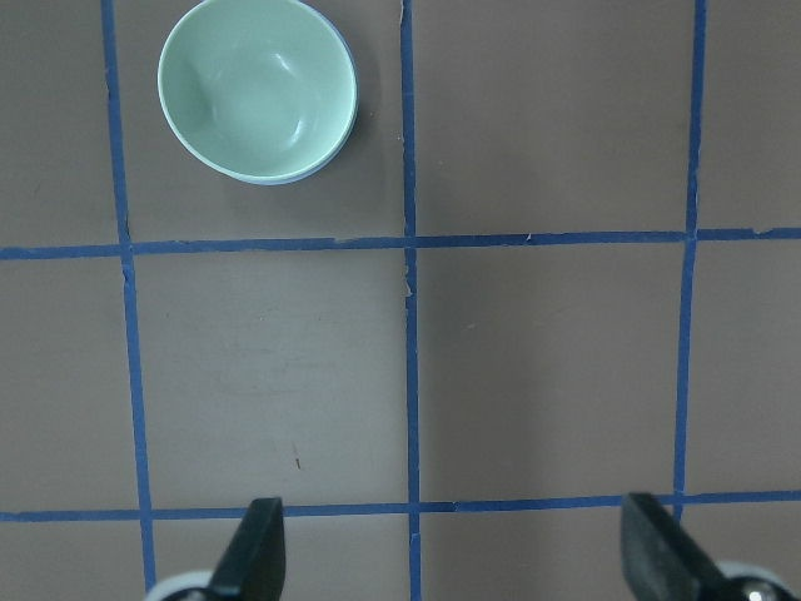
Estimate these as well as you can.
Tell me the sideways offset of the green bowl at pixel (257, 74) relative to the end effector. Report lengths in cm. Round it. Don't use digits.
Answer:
Thirteen centimetres left
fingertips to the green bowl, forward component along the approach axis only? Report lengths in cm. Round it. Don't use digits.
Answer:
Thirty-three centimetres
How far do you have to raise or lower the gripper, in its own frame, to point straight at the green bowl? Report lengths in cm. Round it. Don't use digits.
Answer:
Twenty centimetres up
